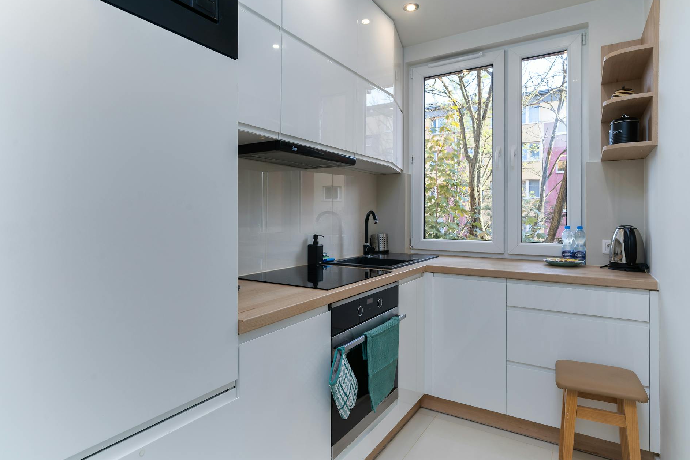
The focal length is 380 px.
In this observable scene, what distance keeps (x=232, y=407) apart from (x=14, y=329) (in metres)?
0.55

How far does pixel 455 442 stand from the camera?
202 centimetres

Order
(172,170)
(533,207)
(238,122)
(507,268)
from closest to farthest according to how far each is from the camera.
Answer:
(172,170)
(238,122)
(507,268)
(533,207)

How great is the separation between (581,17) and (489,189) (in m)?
1.19

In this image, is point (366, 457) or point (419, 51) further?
point (419, 51)

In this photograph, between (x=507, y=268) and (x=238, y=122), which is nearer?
(x=238, y=122)

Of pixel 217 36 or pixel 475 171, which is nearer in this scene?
pixel 217 36

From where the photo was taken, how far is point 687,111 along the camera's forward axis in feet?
4.10

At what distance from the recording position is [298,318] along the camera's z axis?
127 cm

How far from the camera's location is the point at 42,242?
24.3 inches

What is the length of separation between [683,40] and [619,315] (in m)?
1.20

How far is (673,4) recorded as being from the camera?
4.71 feet

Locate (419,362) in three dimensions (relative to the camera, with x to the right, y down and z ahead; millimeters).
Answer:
(444, 789, 2249)

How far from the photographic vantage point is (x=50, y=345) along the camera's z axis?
2.05 ft

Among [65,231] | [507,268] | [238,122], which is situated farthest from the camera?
[507,268]

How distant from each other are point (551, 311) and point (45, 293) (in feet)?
6.90

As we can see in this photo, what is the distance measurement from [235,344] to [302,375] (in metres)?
0.37

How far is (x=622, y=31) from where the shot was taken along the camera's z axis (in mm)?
2253

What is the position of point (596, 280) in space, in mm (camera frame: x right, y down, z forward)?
(1242, 251, 1861)

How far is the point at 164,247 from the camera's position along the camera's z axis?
80cm

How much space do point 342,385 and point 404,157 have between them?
205 centimetres

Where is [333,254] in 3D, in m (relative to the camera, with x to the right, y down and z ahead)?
(-0.08, 0.16, 2.50)

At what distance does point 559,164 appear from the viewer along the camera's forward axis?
2523 millimetres
